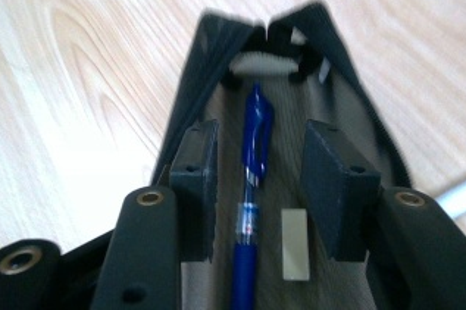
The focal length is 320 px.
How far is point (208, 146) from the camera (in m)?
0.09
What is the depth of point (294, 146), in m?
0.19
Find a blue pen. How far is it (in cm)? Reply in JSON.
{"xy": [257, 110], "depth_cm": 19.2}
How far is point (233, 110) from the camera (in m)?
0.20
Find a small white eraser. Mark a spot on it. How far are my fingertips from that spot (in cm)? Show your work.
Where the fingertips would meet: pixel (254, 152), depth: about 11.2 cm
Small white eraser: pixel (293, 215), depth: about 17.3 cm
Forward = object depth - fingertip depth = 17.3 - 11.2 = 6.1 cm
Right of the fingertips: about 2.6 cm
Down from the fingertips: about 3.8 cm
Straight-line distance = sqrt(forward^2 + right^2 + down^2) = sqrt(6.1^2 + 2.6^2 + 3.8^2) = 7.6 cm
